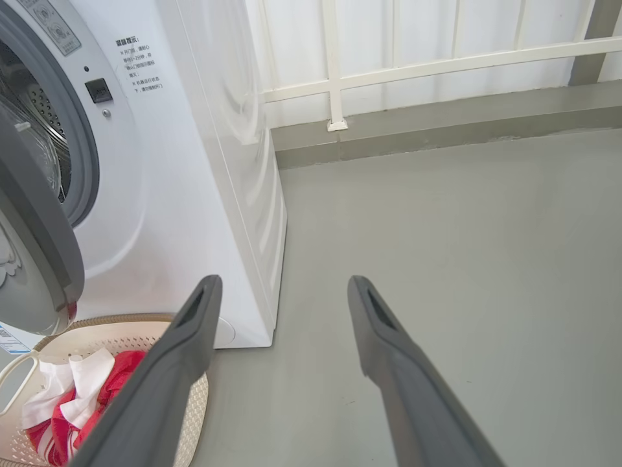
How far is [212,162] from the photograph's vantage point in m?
0.405

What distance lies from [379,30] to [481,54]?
1.274 ft

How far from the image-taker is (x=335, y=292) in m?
0.764

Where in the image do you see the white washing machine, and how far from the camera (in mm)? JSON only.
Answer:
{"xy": [196, 161], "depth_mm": 388}

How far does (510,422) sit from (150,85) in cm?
67.5

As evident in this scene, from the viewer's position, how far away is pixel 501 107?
135.5 cm

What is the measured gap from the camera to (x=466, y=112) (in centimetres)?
136.1

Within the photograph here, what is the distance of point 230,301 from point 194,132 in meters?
0.290

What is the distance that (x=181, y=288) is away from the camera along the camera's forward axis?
0.516 m

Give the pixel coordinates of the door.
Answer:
[21, 215]

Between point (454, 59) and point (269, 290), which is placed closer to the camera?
point (269, 290)

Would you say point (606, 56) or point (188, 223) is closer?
point (188, 223)

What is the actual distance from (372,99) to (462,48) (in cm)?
36.9

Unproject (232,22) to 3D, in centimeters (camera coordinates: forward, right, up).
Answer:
(57.3, -13.9, 37.3)

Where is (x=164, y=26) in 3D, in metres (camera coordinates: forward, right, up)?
(0.314, -0.146, 0.207)

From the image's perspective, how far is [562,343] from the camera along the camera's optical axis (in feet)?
1.947

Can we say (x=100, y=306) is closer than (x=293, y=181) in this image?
Yes

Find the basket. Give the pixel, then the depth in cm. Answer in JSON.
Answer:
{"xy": [113, 320], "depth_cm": 55.6}

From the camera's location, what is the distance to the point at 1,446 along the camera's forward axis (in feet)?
1.325

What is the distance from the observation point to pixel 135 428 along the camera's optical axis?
0.056 metres
